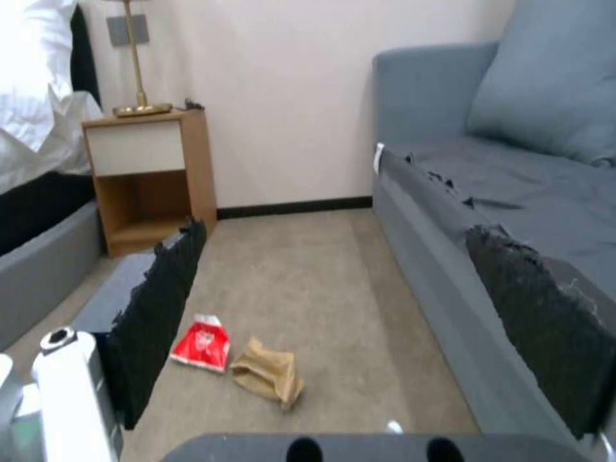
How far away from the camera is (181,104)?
59.94 inches

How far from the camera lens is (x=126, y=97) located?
149.9cm

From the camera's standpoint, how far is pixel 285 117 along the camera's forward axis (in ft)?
5.05

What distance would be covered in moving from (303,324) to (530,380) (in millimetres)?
581

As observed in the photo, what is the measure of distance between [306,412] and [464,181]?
530 mm

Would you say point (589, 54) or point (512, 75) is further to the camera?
point (512, 75)

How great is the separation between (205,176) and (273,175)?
335mm

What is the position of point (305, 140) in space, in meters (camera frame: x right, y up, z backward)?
(-0.017, 0.344, -1.568)

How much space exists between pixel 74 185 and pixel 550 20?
1741 mm

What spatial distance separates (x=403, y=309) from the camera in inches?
36.70

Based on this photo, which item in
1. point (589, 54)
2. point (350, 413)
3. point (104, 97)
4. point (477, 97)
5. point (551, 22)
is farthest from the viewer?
point (104, 97)

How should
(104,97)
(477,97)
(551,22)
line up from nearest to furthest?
(551,22), (477,97), (104,97)

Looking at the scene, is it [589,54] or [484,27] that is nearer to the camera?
[589,54]

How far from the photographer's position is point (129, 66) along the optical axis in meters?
1.47

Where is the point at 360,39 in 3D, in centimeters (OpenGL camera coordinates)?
(24.4, 67.8, -145.8)

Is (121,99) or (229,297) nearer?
(229,297)

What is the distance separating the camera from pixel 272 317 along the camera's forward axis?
94.3cm

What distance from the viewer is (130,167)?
1246 millimetres

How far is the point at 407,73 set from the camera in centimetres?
135.6

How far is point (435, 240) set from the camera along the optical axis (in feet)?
2.36

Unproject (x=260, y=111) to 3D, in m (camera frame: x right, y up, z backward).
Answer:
(-0.234, 0.444, -1.534)

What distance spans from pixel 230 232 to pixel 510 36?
1313mm

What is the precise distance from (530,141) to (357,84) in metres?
0.78
